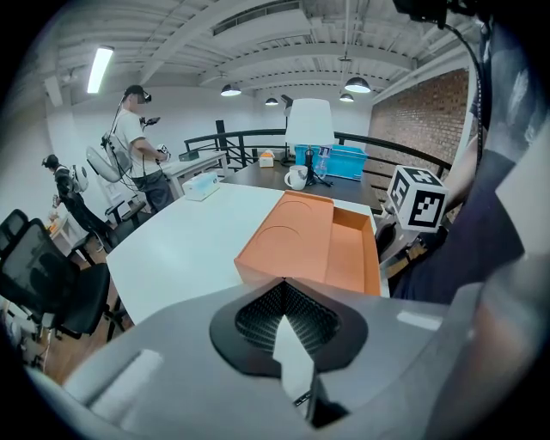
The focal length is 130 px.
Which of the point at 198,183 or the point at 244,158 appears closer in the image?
the point at 198,183

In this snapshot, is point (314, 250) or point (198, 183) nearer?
point (314, 250)

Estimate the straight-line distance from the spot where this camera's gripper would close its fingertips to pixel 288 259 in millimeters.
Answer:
95

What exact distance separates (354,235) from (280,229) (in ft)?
0.71

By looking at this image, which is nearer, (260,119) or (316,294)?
(316,294)

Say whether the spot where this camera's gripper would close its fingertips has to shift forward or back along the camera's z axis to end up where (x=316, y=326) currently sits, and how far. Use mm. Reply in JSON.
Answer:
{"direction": "back", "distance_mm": 46}

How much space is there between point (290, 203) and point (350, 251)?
19.1cm

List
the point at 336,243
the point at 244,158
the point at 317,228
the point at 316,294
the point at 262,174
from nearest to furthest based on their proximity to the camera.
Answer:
1. the point at 316,294
2. the point at 317,228
3. the point at 336,243
4. the point at 262,174
5. the point at 244,158

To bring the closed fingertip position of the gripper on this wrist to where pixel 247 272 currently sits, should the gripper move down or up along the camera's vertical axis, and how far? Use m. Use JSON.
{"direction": "down", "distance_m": 0.040}

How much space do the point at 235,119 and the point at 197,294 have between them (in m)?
4.93

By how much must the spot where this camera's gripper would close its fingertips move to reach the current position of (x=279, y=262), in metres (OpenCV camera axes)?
(-0.005, 0.019, 0.089)

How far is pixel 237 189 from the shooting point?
0.57 meters

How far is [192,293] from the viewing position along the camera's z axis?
213 millimetres

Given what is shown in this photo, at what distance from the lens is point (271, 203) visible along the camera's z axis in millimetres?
471

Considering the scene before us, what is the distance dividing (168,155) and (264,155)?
100.0cm

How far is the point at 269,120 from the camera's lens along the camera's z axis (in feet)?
14.73

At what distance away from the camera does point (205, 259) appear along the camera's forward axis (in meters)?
0.28

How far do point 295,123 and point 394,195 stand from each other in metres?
0.45

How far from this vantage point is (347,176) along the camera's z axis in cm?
66.4

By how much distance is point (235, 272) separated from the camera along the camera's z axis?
25.6 cm

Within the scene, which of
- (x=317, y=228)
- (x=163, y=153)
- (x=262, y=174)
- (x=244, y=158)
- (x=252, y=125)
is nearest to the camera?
(x=317, y=228)

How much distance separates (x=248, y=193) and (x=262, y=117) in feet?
17.92

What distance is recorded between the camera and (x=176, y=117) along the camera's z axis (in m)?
2.15

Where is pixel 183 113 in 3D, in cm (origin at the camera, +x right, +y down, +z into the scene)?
(-232.1, -253.4, 226.2)

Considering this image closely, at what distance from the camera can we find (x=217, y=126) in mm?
2687

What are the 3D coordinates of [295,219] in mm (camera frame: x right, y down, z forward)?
(37, 6, 278)

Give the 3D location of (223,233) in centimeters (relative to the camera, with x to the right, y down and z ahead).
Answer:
(-15.7, 4.7, 35.2)
